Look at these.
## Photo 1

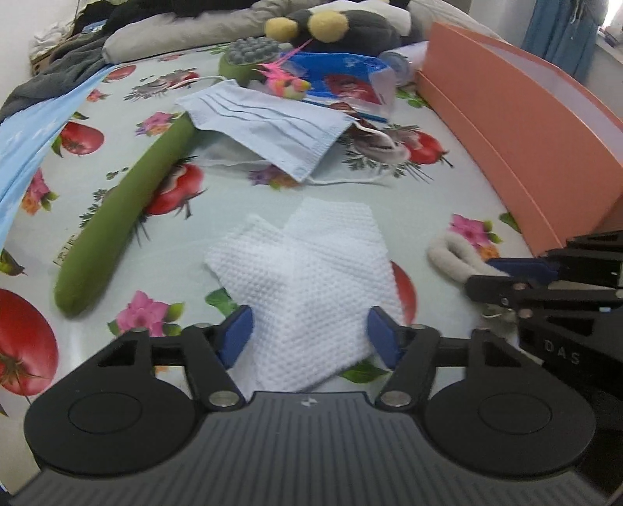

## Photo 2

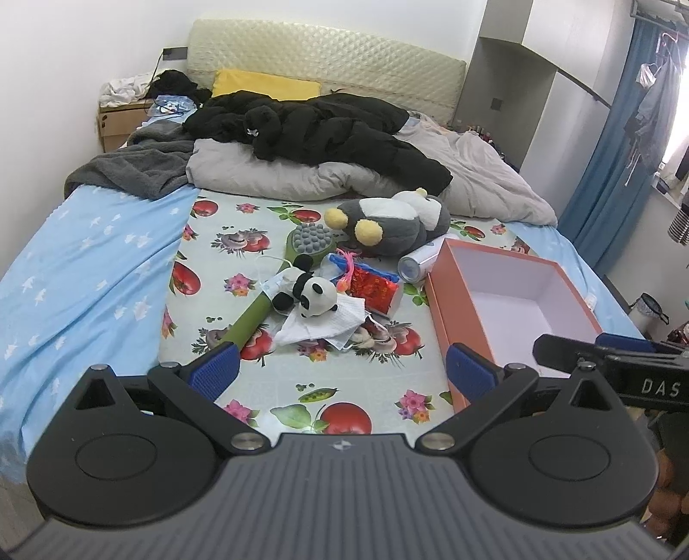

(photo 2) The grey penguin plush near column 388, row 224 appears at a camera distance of 0.631 metres.
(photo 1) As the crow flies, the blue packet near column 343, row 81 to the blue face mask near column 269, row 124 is 0.140 metres.
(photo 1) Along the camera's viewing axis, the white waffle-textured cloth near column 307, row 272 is 0.164 metres out.
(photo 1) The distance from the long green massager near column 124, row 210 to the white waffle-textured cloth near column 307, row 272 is 0.149 metres.
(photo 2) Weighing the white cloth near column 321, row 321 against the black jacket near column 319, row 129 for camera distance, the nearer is the white cloth.
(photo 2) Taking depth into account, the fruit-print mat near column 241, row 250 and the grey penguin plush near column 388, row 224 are 0.300 metres apart.
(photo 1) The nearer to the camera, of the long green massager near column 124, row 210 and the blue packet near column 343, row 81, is the long green massager.
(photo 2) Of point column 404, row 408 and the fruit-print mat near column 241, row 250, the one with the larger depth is the fruit-print mat near column 241, row 250.
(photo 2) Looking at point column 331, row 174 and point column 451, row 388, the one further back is point column 331, row 174.
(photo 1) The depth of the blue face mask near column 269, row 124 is 0.241 metres.
